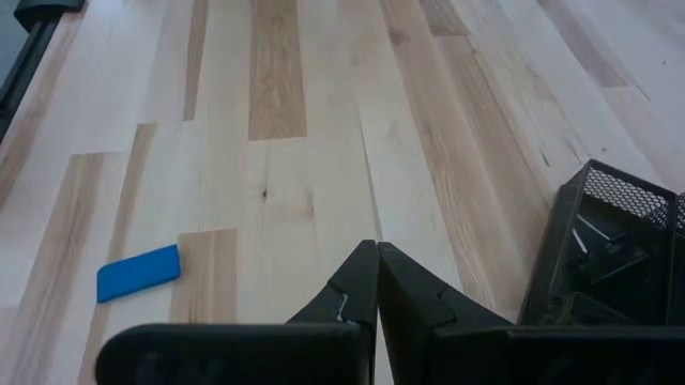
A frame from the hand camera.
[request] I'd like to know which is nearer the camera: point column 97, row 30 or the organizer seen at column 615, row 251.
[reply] Going with the organizer seen at column 615, row 251.
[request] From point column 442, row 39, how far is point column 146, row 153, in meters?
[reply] About 0.287 m.
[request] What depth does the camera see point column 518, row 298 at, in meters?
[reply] 0.212 m.
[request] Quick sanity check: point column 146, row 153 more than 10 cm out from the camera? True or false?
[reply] true
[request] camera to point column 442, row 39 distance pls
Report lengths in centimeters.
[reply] It's about 34.1 cm away.
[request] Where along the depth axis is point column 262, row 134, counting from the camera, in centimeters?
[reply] Looks like 27.3 cm.
